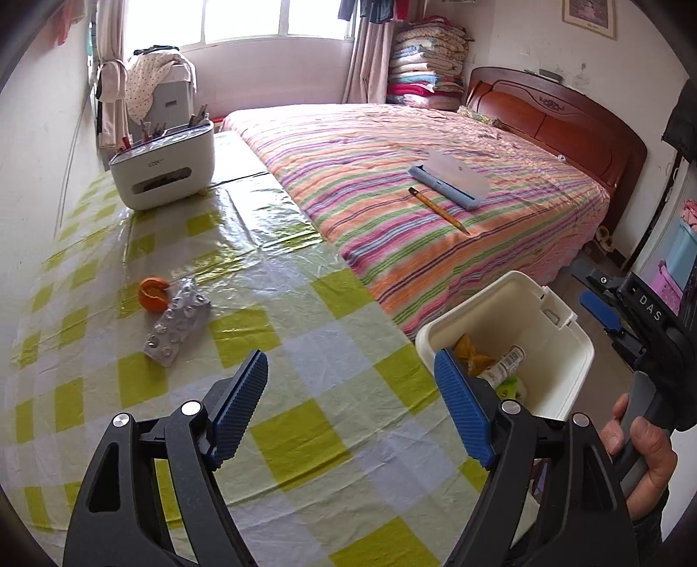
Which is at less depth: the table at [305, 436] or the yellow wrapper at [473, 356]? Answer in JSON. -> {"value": "table"}
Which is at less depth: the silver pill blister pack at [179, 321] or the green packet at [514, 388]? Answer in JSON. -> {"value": "silver pill blister pack"}
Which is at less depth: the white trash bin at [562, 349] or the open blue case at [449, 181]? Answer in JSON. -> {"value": "white trash bin"}
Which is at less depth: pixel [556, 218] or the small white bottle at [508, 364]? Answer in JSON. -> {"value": "small white bottle at [508, 364]"}
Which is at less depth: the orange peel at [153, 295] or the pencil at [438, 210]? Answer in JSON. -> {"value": "orange peel"}
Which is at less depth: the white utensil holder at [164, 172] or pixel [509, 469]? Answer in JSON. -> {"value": "pixel [509, 469]"}
